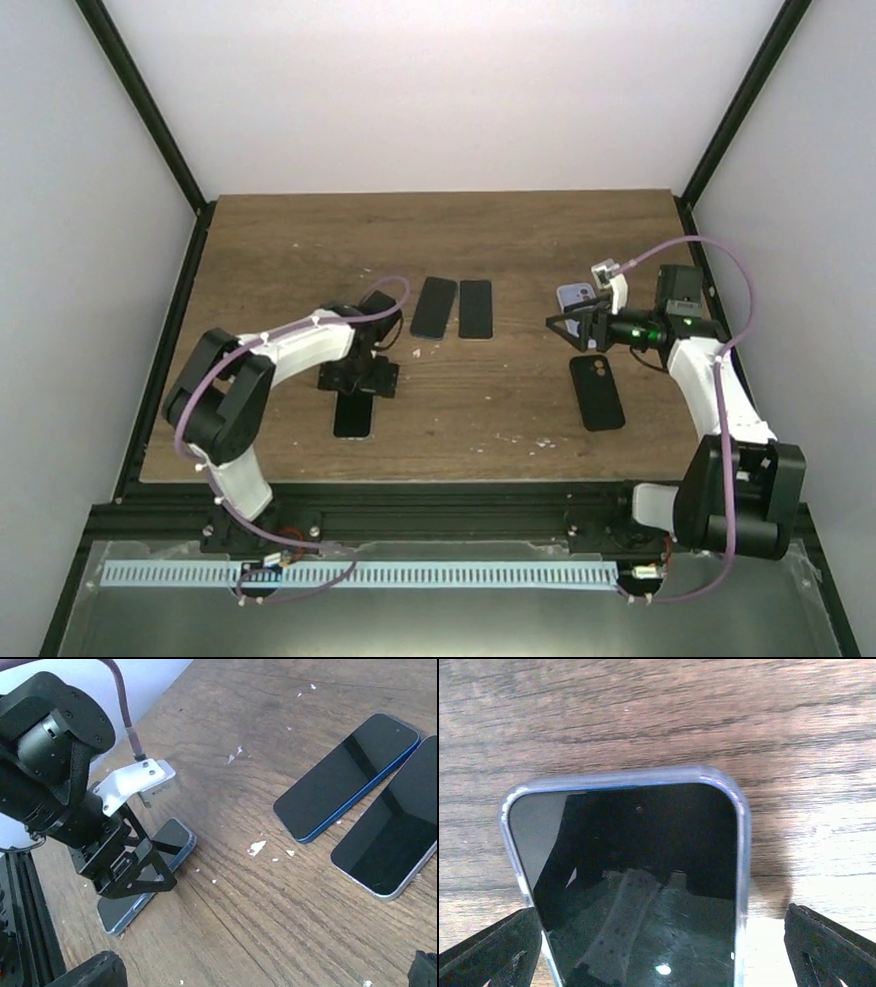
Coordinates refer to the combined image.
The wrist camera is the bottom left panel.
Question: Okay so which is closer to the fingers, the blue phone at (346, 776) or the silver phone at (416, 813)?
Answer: silver phone

